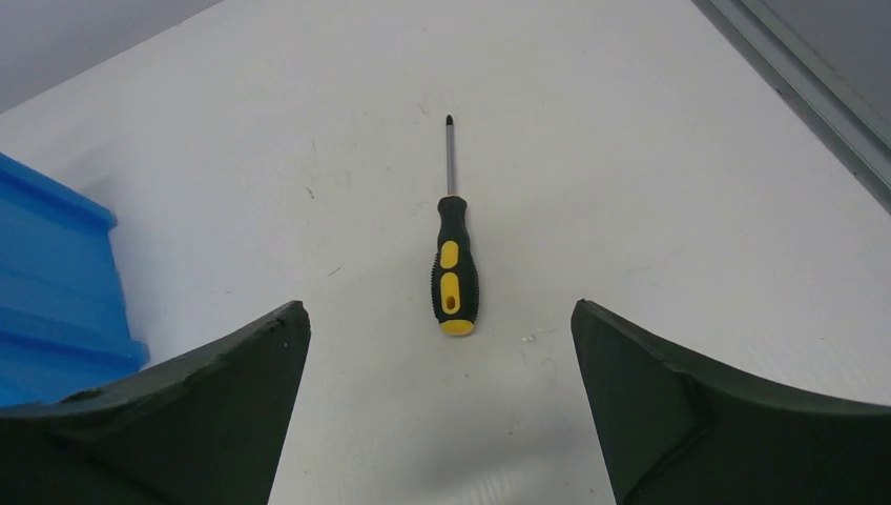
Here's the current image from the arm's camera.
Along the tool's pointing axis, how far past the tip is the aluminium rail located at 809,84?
about 159mm
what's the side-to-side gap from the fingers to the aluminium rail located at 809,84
right: 210mm
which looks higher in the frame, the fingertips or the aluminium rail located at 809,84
the aluminium rail located at 809,84
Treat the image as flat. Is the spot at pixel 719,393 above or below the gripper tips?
below
